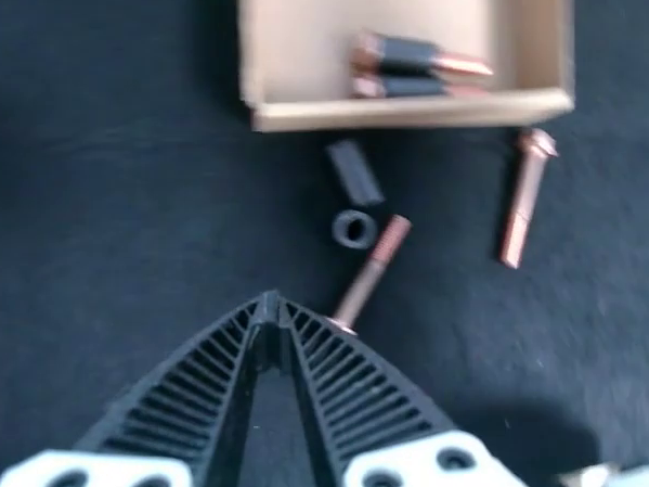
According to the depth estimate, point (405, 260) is 261 mm from the camera.
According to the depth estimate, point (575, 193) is 272 mm from the camera.
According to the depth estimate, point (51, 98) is 239 mm from the camera.
